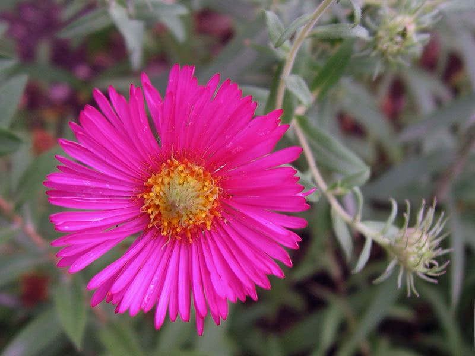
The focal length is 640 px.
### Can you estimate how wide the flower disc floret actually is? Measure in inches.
0.5 in

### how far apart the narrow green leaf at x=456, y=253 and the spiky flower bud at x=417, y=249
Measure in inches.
1.7 in

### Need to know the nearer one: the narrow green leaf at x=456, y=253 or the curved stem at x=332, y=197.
the curved stem

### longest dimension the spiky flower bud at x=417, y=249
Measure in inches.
0.6 in

